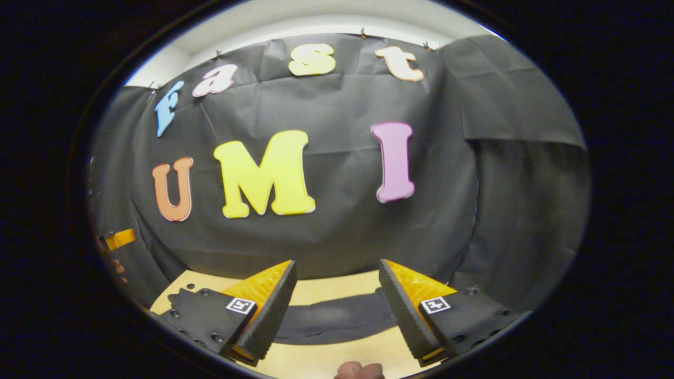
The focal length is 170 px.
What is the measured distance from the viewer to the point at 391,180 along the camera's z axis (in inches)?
21.63

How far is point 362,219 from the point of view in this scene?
0.540 m

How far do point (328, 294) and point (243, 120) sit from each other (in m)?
0.785

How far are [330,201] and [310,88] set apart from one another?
478 millimetres

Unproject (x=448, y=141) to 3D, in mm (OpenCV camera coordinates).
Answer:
(467, -249, 570)

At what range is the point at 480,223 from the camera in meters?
0.577

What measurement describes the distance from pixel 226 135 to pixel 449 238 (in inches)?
40.19

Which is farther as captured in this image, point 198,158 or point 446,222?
point 446,222

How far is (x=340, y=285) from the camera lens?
1.871ft

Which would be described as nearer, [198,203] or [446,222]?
[198,203]

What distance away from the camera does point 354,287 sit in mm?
556

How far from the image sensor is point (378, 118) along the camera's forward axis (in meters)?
0.534

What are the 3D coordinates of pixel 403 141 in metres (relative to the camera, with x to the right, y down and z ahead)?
(0.234, -0.209, 0.545)

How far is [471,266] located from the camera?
595 mm

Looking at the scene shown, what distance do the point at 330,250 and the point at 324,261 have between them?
52 mm

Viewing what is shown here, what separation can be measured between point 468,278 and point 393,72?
1198 mm

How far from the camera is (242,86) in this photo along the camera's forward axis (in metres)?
0.476

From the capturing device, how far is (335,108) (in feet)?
1.706

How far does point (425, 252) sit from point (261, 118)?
86.5cm

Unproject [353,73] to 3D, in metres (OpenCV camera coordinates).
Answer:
(0.061, -0.552, 0.519)
